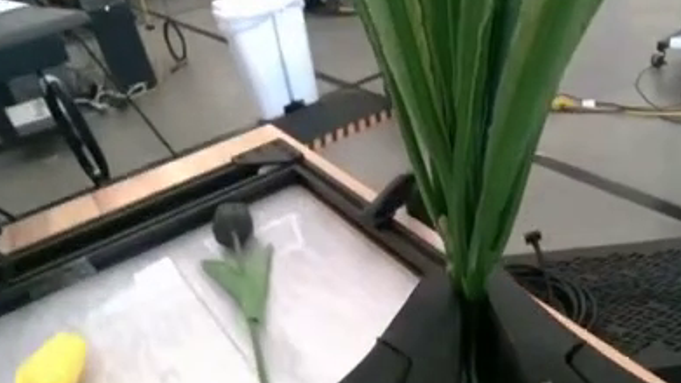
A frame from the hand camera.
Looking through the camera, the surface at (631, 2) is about 363 centimeters away.
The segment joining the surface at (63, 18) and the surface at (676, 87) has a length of 258 centimeters.
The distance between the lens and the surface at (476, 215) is 9 centimeters.
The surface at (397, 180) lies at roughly 49 centimeters from the camera.
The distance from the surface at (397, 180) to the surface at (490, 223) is 40 centimeters.
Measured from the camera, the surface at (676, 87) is 249 centimeters away.
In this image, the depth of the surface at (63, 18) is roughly 89 centimeters.
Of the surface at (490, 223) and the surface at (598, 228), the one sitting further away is the surface at (598, 228).
